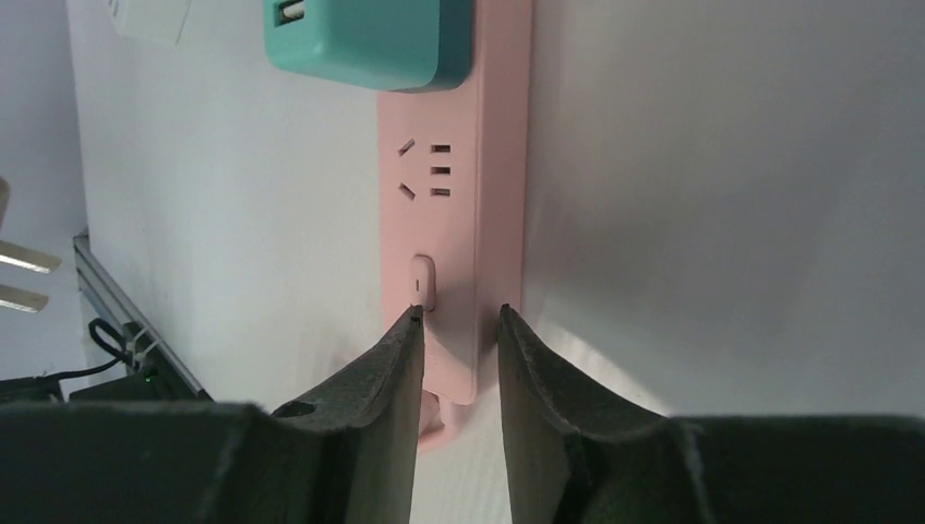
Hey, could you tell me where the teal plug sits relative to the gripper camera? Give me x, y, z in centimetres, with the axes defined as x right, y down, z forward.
(-2.0, -4.9, 10.6)
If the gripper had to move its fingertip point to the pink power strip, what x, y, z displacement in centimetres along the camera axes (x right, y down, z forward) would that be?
(-0.3, -5.4, -1.5)
